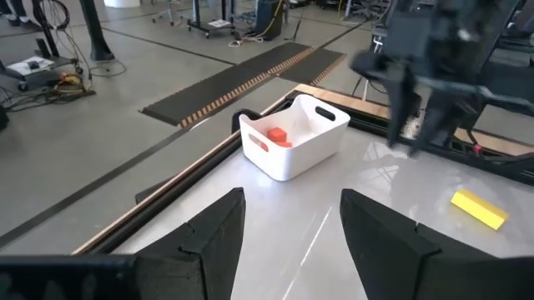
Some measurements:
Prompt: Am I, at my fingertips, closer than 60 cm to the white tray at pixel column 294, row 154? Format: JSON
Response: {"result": true}

